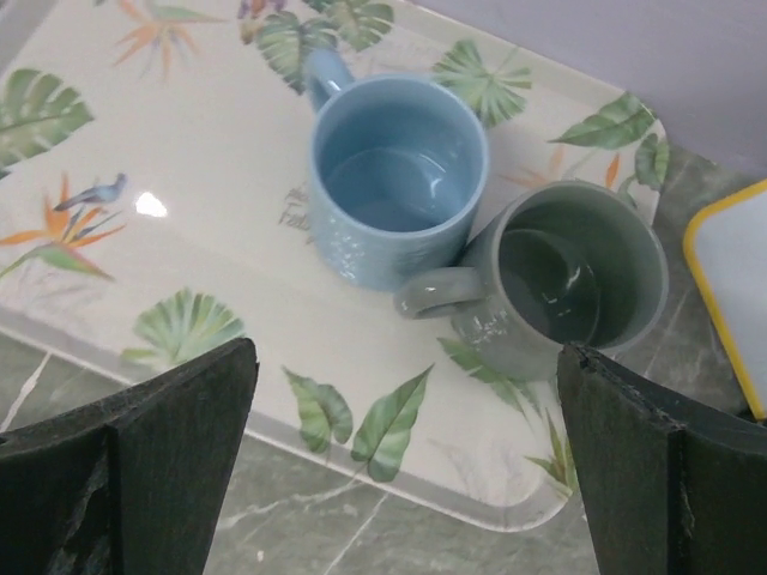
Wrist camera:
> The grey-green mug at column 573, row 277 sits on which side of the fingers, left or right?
Right
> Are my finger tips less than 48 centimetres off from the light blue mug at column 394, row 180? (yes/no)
Yes
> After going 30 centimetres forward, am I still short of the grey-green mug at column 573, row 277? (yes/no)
No
